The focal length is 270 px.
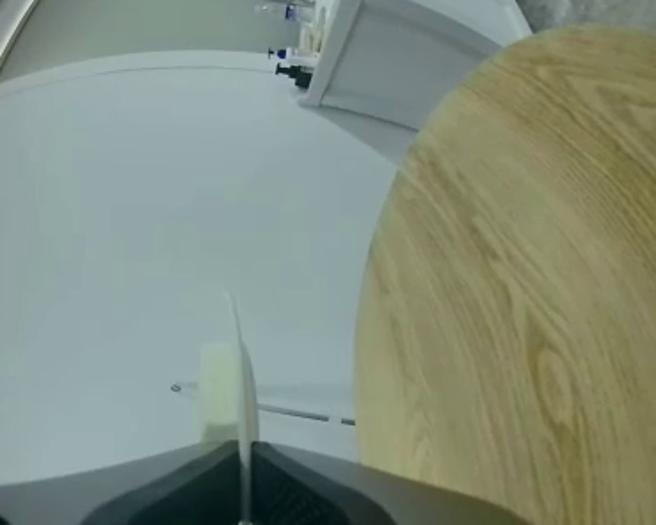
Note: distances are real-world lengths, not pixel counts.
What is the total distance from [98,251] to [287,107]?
0.725 meters

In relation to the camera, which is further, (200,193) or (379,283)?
(200,193)

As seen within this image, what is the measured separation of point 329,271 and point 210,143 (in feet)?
1.706

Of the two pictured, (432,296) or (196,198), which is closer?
(432,296)

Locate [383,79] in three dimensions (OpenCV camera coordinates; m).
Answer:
(0.170, -0.505, 0.718)

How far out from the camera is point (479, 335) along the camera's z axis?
0.722ft

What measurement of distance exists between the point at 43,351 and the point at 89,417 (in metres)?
0.272

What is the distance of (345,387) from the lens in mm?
803

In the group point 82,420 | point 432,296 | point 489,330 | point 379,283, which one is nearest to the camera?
point 489,330

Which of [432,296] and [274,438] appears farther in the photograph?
[274,438]

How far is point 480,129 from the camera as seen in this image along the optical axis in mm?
241

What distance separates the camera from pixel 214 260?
71.5cm

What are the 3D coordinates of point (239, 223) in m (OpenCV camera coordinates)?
(-0.247, -0.117, 0.743)

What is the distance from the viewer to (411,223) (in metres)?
0.359

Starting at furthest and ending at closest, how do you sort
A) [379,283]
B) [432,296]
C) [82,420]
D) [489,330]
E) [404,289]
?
[82,420] → [379,283] → [404,289] → [432,296] → [489,330]

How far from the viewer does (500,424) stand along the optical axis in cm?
17.3

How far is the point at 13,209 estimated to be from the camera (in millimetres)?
524

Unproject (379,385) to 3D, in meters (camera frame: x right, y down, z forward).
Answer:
(0.081, 0.173, 0.372)

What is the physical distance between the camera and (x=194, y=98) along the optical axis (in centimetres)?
73.4

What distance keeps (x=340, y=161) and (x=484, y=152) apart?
2.130ft

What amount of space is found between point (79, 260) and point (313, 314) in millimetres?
738

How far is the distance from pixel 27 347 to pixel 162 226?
2.091 feet

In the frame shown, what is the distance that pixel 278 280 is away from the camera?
2.507 feet
